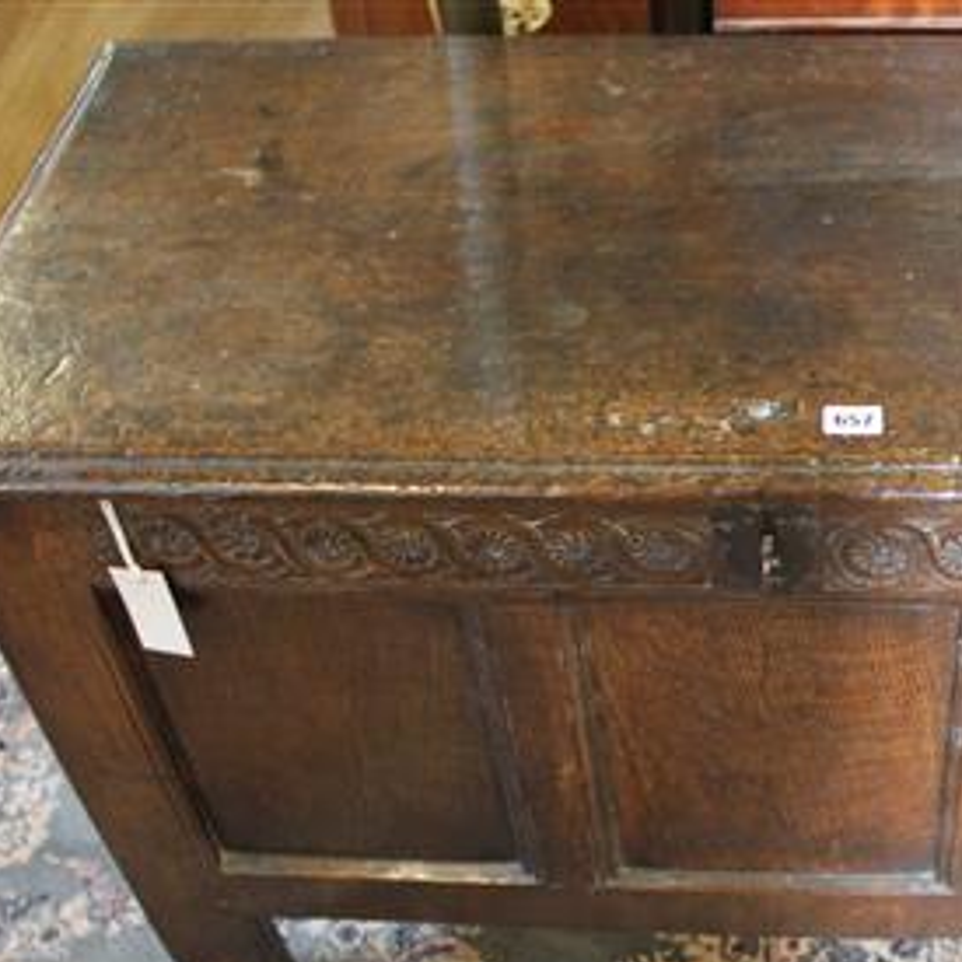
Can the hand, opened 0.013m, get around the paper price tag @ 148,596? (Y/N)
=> N.
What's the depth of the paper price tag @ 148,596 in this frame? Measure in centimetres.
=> 143.3cm.
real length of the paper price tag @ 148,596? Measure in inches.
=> 4.1in.
